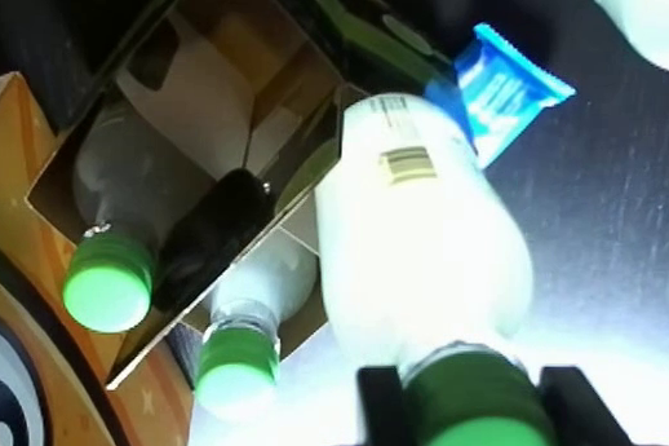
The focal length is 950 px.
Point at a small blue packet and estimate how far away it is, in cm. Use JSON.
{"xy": [508, 88], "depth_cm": 39.6}
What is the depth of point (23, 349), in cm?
33.6
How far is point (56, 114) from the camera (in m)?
0.419
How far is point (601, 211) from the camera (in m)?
0.446
